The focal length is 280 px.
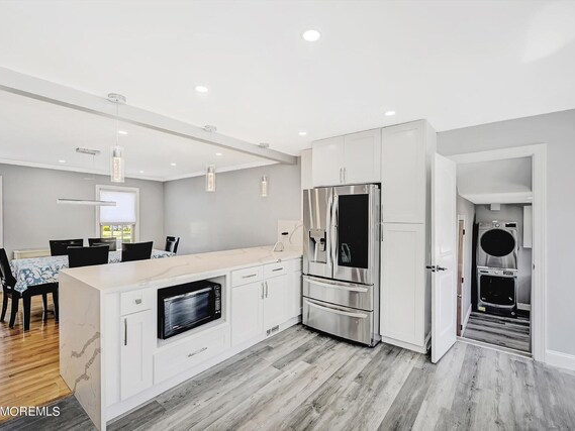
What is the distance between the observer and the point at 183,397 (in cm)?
222

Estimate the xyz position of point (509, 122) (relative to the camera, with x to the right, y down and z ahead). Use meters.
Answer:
(2.29, -0.96, 2.97)

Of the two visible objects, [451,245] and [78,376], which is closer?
[78,376]

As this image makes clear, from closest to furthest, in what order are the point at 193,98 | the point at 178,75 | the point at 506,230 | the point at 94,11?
the point at 94,11 < the point at 178,75 < the point at 193,98 < the point at 506,230

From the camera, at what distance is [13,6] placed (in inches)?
53.7

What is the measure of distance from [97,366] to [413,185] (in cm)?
312

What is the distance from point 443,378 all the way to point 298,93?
2.80 m

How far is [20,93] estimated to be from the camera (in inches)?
78.8

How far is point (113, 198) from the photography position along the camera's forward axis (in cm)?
666

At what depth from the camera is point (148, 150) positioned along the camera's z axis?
449cm

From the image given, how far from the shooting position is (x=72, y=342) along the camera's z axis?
218cm

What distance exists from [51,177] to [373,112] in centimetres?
633

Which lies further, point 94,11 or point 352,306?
point 352,306

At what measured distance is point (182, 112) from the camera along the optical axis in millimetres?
2756

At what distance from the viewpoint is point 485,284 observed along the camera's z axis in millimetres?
5617

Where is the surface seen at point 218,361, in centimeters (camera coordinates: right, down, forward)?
(-67, 141, 272)

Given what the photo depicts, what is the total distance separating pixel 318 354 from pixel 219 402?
1.16 m

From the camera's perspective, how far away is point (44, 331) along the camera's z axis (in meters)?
3.37

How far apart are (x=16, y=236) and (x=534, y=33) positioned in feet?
24.9

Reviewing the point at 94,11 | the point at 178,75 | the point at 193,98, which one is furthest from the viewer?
the point at 193,98

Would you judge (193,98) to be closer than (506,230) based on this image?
Yes

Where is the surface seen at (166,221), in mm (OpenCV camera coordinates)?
(-3274, 163, 7543)

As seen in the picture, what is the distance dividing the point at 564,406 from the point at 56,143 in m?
6.23
